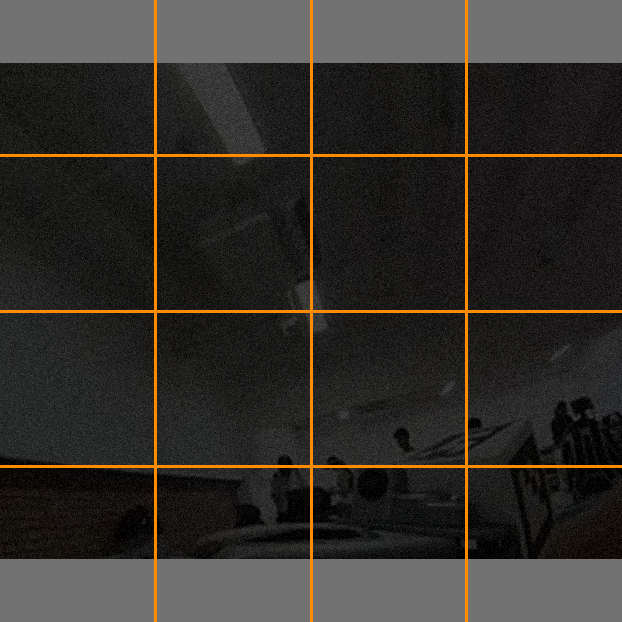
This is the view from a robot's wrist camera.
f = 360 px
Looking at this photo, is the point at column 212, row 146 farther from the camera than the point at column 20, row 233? yes
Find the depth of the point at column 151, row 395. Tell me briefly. The camera is 3.11 meters from the point at column 151, row 395.
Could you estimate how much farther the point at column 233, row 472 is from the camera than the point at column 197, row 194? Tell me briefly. Around 1.56 meters, I think.
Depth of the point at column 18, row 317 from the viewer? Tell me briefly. About 1.75 meters from the camera.
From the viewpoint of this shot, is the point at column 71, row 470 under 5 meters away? yes
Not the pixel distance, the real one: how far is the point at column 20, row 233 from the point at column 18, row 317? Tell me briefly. Just about 0.71 meters.
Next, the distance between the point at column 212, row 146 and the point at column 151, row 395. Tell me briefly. Approximately 2.24 meters.
